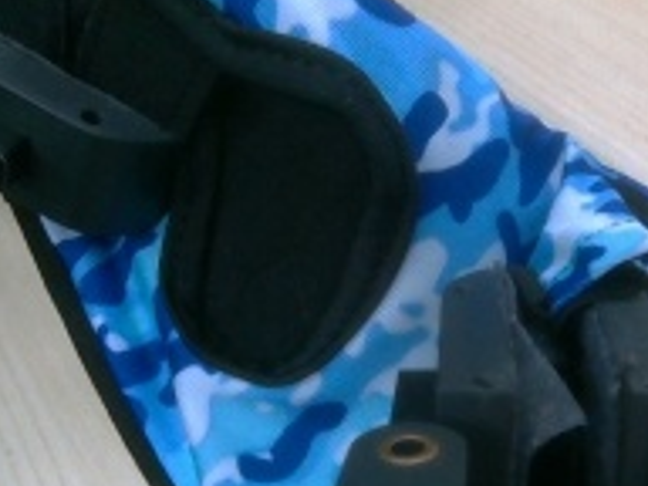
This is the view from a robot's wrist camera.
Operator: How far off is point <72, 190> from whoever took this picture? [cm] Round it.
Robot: About 12 cm
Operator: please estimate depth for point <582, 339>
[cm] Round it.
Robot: About 8 cm
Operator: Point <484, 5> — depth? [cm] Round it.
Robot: About 19 cm
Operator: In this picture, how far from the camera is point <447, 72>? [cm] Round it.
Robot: About 9 cm
